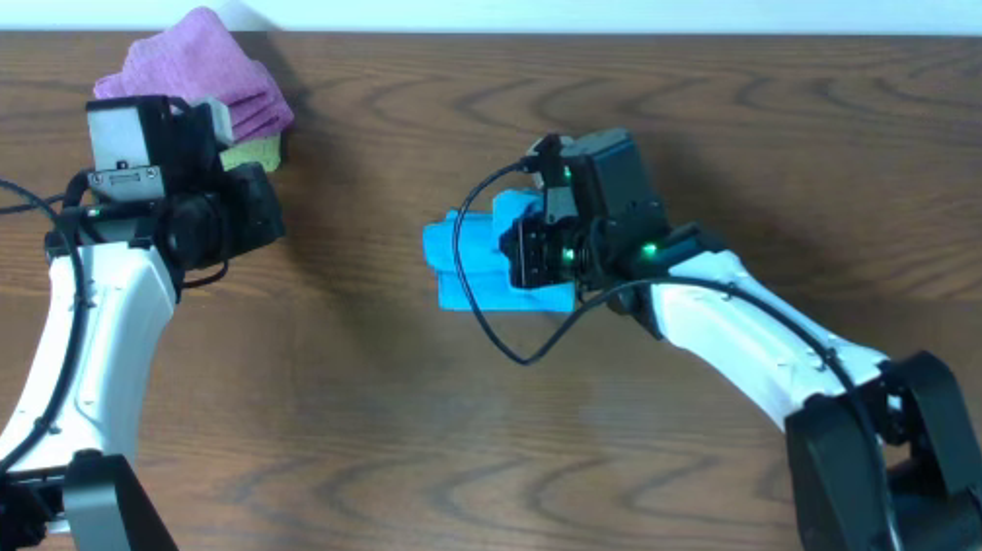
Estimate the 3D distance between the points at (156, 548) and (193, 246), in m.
0.245
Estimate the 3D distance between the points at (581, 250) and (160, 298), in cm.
33.7
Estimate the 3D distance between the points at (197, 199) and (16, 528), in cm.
31.0
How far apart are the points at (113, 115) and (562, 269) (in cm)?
36.8
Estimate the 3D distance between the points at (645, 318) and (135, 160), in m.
0.381
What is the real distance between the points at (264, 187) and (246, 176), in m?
0.017
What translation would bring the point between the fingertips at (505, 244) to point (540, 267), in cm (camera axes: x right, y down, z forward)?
3.2, 3.2, -9.3
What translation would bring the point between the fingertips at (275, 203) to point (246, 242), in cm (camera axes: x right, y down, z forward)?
0.0, 4.8, -9.2
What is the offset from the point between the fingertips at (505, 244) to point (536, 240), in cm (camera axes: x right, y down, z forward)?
2.9, 0.8, -10.0
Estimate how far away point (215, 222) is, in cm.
70.0
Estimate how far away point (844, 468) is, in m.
0.465
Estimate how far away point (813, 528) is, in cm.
50.7
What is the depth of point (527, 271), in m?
0.782
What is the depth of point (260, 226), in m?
0.743
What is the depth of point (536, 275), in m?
0.789
